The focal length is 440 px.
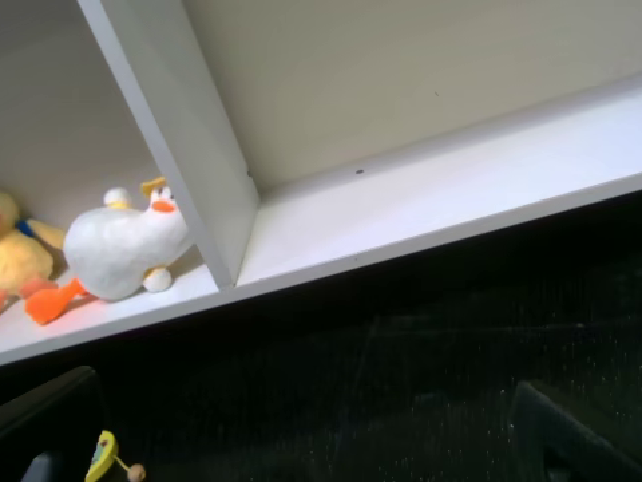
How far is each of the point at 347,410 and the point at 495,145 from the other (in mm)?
251

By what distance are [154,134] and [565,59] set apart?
1.236 ft

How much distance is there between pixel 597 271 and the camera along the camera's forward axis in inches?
12.49

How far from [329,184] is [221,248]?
0.153 meters

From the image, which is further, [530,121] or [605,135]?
[530,121]

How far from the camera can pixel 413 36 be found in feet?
1.289

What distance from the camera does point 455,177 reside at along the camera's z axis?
34.8 cm

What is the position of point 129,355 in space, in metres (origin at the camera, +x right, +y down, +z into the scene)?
(-0.186, 0.111, 0.417)

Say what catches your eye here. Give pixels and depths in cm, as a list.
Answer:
- rattle (104, 459): 30.0 cm

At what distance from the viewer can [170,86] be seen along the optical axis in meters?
0.294

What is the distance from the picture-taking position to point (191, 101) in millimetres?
327

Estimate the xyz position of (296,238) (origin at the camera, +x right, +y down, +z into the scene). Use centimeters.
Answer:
(-2.0, -0.1, 34.5)

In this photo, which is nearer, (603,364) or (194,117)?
(603,364)

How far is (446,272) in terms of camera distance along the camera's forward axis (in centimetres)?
36.8

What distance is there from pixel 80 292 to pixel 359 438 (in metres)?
0.250

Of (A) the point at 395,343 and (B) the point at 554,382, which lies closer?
(B) the point at 554,382

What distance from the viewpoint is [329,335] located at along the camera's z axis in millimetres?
350

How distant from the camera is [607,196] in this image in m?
0.272
